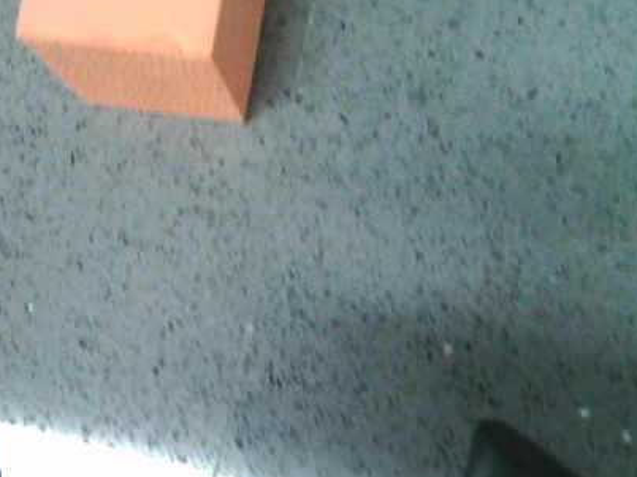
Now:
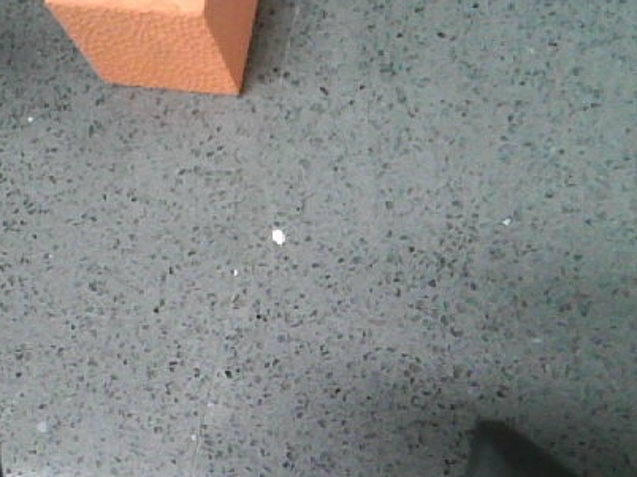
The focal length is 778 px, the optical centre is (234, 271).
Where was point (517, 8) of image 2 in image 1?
[568, 25]
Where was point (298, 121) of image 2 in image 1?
[314, 154]
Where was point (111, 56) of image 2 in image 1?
[96, 82]
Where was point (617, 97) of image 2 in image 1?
out of view
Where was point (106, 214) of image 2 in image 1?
[95, 260]
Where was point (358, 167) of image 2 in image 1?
[384, 210]
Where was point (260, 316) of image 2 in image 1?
[275, 384]
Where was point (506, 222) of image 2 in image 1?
[552, 282]
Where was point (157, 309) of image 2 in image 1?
[157, 374]
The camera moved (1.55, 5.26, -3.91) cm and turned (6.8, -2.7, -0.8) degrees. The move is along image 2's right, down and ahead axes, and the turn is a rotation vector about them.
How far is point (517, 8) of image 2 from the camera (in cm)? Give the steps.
In image 1: (568, 25)
Lens distortion: small
Corrected for the turn = (568, 25) rotated by (-6.8, 2.7, 0.8) degrees = (604, 124)
Disparity in y = 124 - 8 = 116 px
Pixels from centre = 124 - 271 = -147 px
Depth = (focal length * move down - pixels from centre * move ahead) / disparity = (778 * 5.26 - (-147) * (-3.91)) / 116 = (4092.28 - 574.77) / 116 = 3517.51 / 116 = 30.3 cm
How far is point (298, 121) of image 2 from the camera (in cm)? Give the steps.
In image 1: (314, 154)
Lens distortion: small
Corrected for the turn = (314, 154) rotated by (-6.8, 2.7, 0.8) degrees = (351, 248)
Disparity in y = 248 - 121 = 127 px
Pixels from centre = 248 - 271 = -23 px
Depth = (focal length * move down - pixels from centre * move ahead) / disparity = (778 * 5.26 - (-23) * (-3.91)) / 127 = (4092.28 - 89.93) / 127 = 4002.35 / 127 = 31.5 cm
